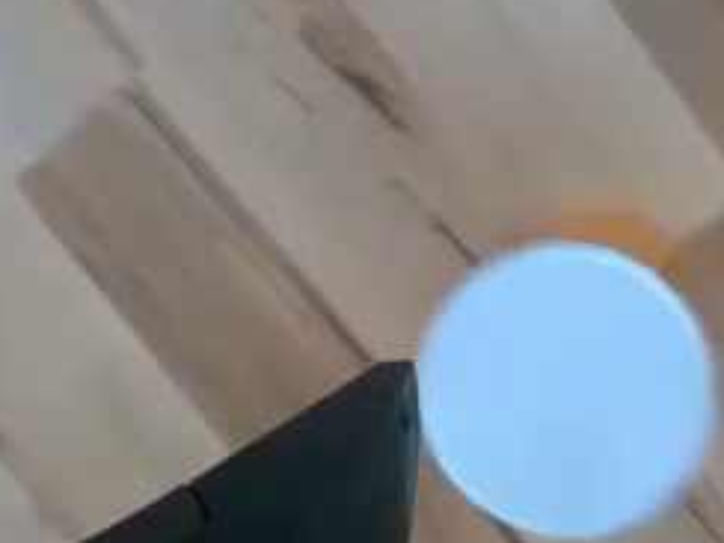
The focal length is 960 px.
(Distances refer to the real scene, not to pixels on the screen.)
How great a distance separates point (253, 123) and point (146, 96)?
25 mm

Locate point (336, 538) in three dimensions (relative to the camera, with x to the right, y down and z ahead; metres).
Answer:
(-0.002, 0.022, 0.082)

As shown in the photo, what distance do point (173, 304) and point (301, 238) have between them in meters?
0.035

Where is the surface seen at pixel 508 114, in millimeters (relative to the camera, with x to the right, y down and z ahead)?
(32, -34, 205)

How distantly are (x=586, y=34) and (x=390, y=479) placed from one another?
0.130 meters

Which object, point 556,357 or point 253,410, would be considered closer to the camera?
point 556,357

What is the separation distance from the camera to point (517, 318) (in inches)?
5.10

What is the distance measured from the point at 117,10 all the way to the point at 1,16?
27 mm

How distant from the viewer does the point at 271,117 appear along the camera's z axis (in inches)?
8.69

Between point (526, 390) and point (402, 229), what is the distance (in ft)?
0.301

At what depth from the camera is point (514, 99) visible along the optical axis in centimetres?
20.4

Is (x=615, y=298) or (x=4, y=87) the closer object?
(x=615, y=298)

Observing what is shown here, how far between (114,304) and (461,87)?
9.7 centimetres

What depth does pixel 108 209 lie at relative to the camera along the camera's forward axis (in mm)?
237

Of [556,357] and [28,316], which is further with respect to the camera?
[28,316]

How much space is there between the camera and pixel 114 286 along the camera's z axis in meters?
0.242

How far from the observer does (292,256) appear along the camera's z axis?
22.7cm

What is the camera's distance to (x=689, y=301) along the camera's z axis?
0.664 feet

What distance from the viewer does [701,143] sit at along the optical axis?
19.4cm

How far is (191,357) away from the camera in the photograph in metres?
0.240

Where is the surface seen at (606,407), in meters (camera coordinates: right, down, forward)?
(0.033, 0.019, 0.128)
